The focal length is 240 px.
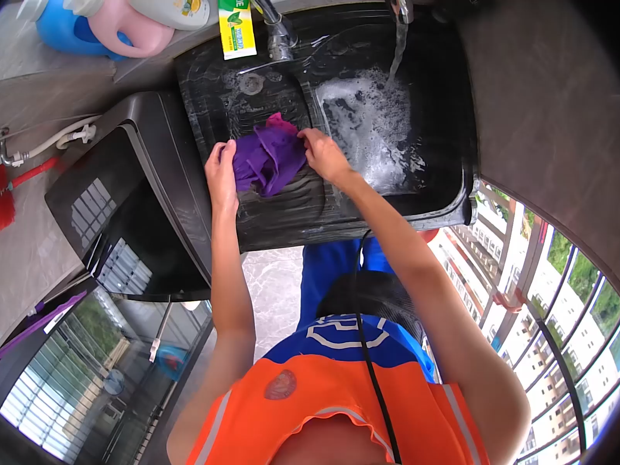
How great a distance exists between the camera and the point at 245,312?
41.5 cm

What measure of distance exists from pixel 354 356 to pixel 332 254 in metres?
0.455

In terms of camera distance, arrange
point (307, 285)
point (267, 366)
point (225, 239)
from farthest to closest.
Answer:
1. point (307, 285)
2. point (225, 239)
3. point (267, 366)

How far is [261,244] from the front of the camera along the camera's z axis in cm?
61.3

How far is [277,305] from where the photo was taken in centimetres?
178.6

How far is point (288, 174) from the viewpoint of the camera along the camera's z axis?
0.541 m

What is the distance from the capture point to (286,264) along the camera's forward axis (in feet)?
5.184

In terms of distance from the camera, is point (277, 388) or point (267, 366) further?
point (267, 366)

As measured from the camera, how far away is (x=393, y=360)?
0.246 m

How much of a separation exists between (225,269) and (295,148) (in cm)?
30.2

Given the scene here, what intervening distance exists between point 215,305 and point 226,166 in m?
0.244

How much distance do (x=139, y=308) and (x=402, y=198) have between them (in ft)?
9.252

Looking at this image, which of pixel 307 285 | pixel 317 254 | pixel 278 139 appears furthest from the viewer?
pixel 317 254

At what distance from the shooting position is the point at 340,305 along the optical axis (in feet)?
1.538

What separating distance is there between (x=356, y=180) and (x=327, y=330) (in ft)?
0.876

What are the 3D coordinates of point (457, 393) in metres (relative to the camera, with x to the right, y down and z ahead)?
(0.151, 0.156, 0.162)

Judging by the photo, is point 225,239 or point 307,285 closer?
point 225,239

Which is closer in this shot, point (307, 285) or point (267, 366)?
point (267, 366)

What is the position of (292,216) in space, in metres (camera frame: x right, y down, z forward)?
(-0.043, -0.039, 0.589)

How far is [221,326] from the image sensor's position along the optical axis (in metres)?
0.379

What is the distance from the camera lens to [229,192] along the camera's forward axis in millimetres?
370

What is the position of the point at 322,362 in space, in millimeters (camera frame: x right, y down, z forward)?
(17, 149, 246)

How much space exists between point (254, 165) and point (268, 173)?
0.215ft
